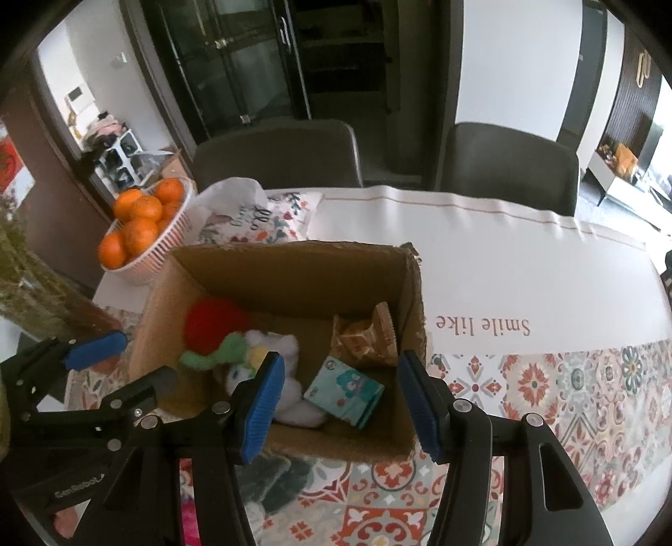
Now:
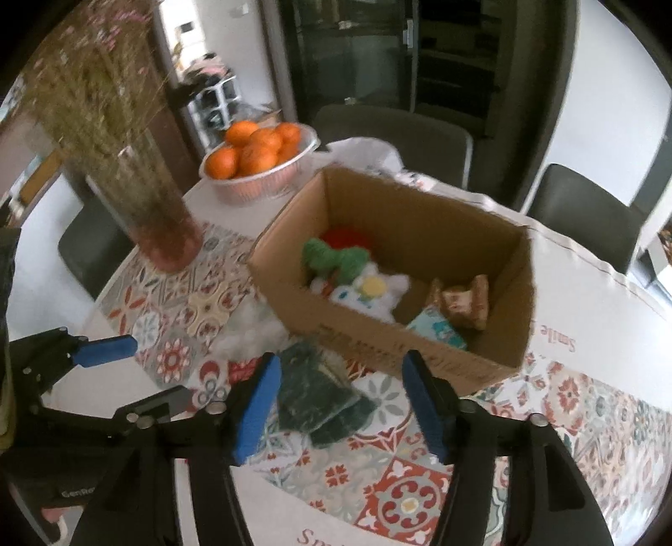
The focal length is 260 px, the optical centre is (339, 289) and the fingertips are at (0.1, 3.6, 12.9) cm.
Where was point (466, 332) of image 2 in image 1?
[381, 370]
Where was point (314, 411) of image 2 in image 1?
[253, 486]
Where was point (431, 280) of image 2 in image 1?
[332, 318]
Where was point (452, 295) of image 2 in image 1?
[353, 336]
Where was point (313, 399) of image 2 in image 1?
[248, 477]
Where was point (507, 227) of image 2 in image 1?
[386, 252]
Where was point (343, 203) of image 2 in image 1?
[206, 275]
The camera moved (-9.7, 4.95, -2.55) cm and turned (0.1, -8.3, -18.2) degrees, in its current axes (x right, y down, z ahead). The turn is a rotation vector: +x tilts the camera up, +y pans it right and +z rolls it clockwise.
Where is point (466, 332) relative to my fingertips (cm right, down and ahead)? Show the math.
Same point in image 1: (381, 370)
Lens distortion: too large to triangulate
Depth by eye ≈ 28.3 cm
Right of the camera ≈ 15.2 cm
Down from the camera ≈ 5.1 cm
Offset = (right, down, depth) - fingertips = (15.2, 5.1, 28.3) - (0.1, 3.6, 12.9) = (15.1, 1.5, 15.4) cm
Is that point where the fingertips would close? no
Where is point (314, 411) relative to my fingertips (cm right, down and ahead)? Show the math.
Same point in image 1: (253, 486)
Lens distortion: too large to triangulate
Depth by eye ≈ 24.7 cm
Right of the camera ≈ -2.7 cm
Down from the camera ≈ 12.7 cm
Offset = (right, down, depth) - fingertips = (-2.7, 12.7, 24.7) - (0.1, 3.6, 12.9) = (-2.8, 9.1, 11.8) cm
Is that point where the fingertips would close? no
